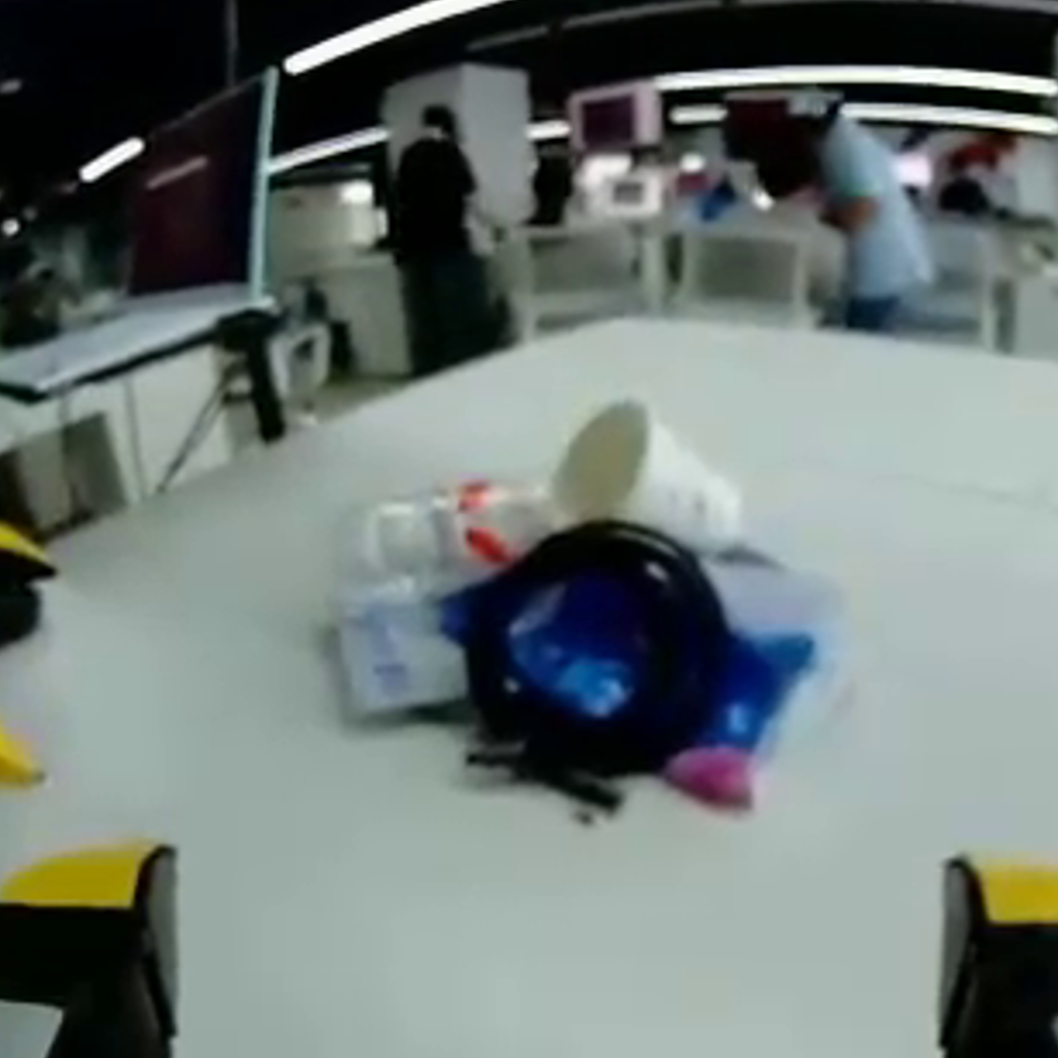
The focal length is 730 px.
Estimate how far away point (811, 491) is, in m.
0.499
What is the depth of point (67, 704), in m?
0.326
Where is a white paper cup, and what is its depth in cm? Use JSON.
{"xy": [625, 473], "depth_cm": 33.3}
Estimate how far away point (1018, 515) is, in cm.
43.6
